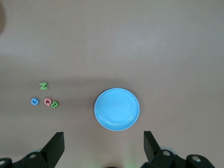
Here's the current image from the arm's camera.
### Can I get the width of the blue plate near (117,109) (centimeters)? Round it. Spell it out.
twenty centimetres

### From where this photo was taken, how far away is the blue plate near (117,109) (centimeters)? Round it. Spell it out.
sixty-two centimetres

